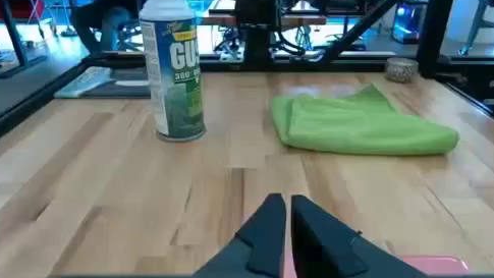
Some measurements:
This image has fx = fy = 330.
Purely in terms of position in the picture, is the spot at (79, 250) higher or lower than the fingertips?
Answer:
In the picture, the spot at (79, 250) appears lower than the fingertips.
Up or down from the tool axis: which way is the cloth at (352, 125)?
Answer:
The gripper should go down.
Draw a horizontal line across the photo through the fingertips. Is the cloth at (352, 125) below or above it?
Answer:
The cloth at (352, 125) appears above the fingertips in the photo.
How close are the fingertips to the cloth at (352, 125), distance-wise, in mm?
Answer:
I'd put it at 376 mm.
